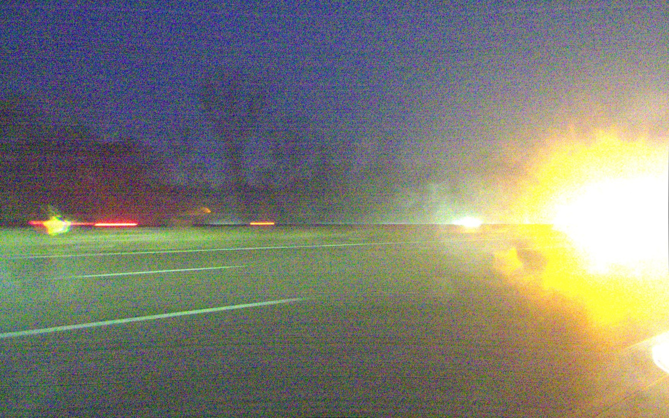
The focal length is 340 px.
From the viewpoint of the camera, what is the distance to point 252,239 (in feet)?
45.9

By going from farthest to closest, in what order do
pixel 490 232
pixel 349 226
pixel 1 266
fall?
pixel 490 232 > pixel 349 226 > pixel 1 266

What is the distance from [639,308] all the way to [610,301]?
0.41 meters

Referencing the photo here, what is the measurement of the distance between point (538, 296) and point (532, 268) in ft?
10.1

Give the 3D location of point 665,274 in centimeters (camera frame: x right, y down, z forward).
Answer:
(829, 152, 866)

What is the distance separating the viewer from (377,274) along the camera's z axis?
7879 millimetres

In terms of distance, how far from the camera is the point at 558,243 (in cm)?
1639

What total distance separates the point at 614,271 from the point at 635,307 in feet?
13.4

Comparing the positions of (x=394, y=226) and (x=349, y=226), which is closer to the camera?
(x=349, y=226)

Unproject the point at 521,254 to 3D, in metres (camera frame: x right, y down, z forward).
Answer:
(6.68, 1.48, 12.46)

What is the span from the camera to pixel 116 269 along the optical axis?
7900 mm

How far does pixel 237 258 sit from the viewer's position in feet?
32.5

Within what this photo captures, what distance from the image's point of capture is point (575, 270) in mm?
8960

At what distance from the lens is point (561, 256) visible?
11839 millimetres

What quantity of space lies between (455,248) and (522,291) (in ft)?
23.0

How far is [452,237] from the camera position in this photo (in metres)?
19.4

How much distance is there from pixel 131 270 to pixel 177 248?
4.05m

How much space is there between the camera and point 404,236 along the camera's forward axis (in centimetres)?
1810

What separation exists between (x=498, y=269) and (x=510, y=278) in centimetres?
123

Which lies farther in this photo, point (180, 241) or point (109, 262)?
point (180, 241)

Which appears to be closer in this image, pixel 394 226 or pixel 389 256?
pixel 389 256

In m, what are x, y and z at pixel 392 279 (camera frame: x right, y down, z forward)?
(1.21, 1.41, 7.44)

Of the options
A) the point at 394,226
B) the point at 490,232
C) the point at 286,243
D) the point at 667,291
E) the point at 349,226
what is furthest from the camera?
the point at 490,232
